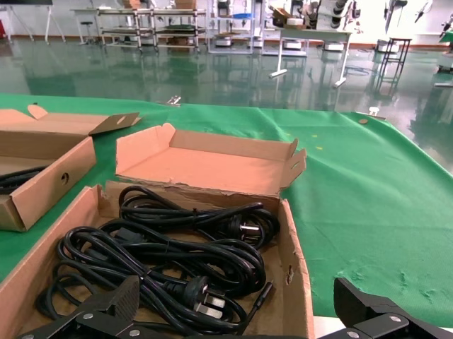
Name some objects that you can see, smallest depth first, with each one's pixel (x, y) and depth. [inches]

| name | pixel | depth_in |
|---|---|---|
| black power cable | [190, 285] | 9.4 |
| black power cable | [251, 223] | 12.5 |
| black power cable | [8, 182] | 15.8 |
| brown cardboard box | [190, 169] | 17.8 |
| brown cardboard box | [63, 143] | 18.5 |
| white folding table | [314, 34] | 111.1 |
| brown cardboard box | [280, 13] | 115.3 |
| black stool | [400, 60] | 159.1 |
| metal shelf cart | [189, 27] | 183.0 |
| brown cardboard box | [183, 42] | 187.7 |
| metal shelf cart | [135, 30] | 193.2 |
| white folding table | [78, 12] | 197.3 |
| black stool | [89, 39] | 204.9 |

